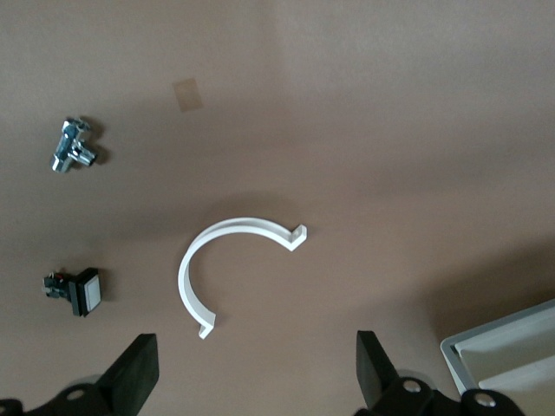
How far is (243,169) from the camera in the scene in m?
0.370

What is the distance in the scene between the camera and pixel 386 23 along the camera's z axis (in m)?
0.320

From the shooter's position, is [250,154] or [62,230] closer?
[250,154]

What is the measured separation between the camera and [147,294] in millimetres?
428

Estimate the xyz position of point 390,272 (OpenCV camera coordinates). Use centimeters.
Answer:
(14.2, 7.8, 43.0)

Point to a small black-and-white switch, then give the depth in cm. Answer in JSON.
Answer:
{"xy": [77, 290], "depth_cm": 38.9}

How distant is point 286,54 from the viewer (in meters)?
0.327

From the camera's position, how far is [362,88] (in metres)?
0.342

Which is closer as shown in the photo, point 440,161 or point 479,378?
point 440,161

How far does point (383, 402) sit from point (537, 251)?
44.7 cm

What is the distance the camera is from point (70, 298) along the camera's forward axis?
396 millimetres

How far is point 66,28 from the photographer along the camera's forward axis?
1.020 ft

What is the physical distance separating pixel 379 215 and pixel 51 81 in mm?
374

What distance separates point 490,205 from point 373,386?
0.360 m

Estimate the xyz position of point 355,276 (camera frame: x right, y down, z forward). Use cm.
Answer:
(9.6, 8.2, 43.0)

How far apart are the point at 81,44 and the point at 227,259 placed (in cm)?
26.8

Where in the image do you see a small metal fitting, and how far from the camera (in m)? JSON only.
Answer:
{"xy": [72, 150], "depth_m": 0.339}

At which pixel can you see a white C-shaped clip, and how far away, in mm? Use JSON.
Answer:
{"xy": [199, 244], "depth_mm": 383}

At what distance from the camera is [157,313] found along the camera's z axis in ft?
1.444

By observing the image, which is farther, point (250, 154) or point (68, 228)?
point (68, 228)
